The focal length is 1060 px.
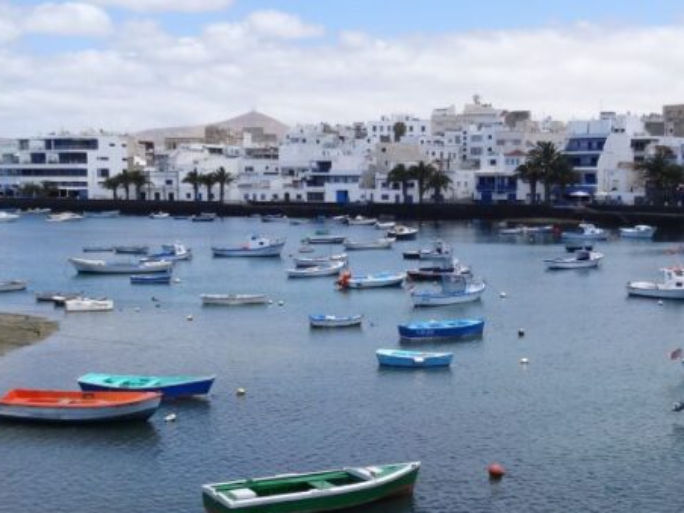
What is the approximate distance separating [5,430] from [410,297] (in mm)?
39473

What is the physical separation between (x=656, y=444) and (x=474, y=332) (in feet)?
73.8

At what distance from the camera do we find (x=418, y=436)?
110ft

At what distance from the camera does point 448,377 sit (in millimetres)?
44032

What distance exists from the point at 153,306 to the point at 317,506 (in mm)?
45239

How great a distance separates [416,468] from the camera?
27.0m

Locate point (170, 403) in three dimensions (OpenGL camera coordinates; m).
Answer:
(-6.11, -5.29, -38.58)

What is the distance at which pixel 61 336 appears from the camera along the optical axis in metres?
55.2

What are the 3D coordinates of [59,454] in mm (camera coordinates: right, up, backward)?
(-8201, -5823, -31653)

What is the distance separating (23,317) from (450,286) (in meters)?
26.2

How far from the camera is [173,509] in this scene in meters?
26.7

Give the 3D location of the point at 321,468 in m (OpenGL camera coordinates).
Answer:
(-0.54, -5.93, -29.65)

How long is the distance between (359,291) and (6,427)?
44.9 metres

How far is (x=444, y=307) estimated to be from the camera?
218 feet

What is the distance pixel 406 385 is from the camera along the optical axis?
139 feet

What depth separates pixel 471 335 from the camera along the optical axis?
54552 mm

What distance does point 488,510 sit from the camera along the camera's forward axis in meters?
26.3
